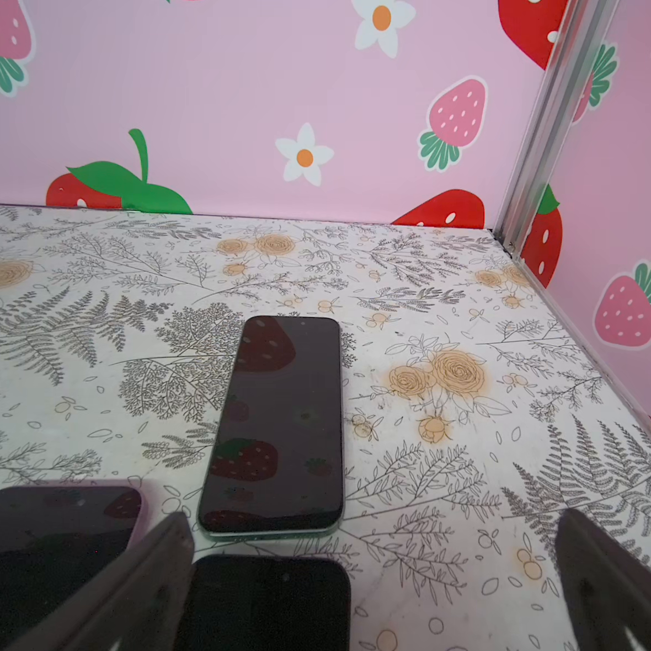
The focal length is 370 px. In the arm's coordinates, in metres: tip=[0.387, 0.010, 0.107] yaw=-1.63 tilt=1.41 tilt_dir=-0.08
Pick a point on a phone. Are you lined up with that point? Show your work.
Phone: pixel (271, 492)
Where the gripper would land, going straight down: (348, 650)
Gap right in the picture ~ -0.042 m
Gap up in the picture ~ 0.058 m
Picture right, in the arm's axes = (cos(yaw), sin(yaw)) = (cos(-1.63), sin(-1.63)) = (-0.059, -0.998)
Picture up, in the arm's axes = (-sin(yaw), cos(yaw)) = (0.998, -0.059)
Move = gap right * picture right + gap up * picture up = -0.042 * (-0.059, -0.998) + 0.058 * (0.998, -0.059) = (0.060, 0.038) m
New position = tip + move = (0.387, 0.010) + (0.060, 0.038) = (0.447, 0.048) m
Distance to move = sqrt(0.060**2 + 0.038**2) = 0.071 m
Lined up (within 0.02 m)? 0.071 >= 0.02, so no
